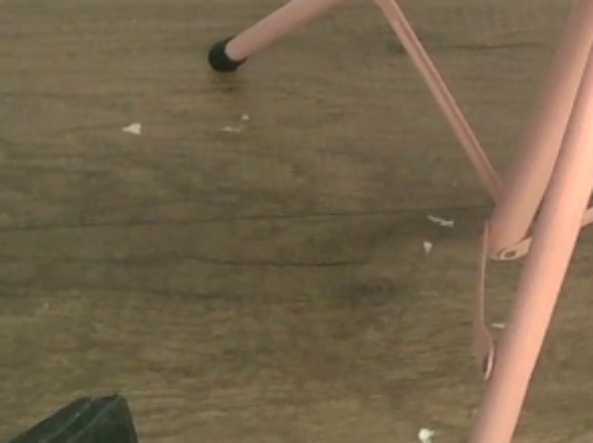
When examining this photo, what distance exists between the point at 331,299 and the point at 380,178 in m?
0.09

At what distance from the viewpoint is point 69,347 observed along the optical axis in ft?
1.30

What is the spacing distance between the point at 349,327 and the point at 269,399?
5.4cm

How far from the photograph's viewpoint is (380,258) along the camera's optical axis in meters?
0.43

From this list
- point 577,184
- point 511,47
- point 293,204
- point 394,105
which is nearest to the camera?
point 577,184

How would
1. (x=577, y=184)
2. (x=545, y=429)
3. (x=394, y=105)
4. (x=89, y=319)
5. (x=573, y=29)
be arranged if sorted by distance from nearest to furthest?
1. (x=577, y=184)
2. (x=573, y=29)
3. (x=545, y=429)
4. (x=89, y=319)
5. (x=394, y=105)

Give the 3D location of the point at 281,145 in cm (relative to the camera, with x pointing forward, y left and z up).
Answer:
(47.3, 0.8, 4.5)

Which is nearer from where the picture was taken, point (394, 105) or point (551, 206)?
point (551, 206)

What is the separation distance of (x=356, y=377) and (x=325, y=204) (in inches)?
4.10

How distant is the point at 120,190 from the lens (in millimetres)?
449

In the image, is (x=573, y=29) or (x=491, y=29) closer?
(x=573, y=29)

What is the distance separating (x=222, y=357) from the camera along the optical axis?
0.39 metres

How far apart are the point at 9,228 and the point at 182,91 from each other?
12.7cm

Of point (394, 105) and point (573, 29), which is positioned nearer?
point (573, 29)

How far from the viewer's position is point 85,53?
0.51 m

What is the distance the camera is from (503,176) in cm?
46.5

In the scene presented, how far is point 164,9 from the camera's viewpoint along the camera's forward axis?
53.8 centimetres

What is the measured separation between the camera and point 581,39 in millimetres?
271

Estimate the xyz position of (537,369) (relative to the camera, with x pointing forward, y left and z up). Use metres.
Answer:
(0.393, -0.121, -0.076)

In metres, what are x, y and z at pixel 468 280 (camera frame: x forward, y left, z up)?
(0.423, -0.093, -0.032)

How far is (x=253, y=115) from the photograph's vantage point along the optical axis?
1.594 ft

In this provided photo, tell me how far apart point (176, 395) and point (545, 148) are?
7.90 inches

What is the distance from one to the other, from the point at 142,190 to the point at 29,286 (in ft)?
0.25
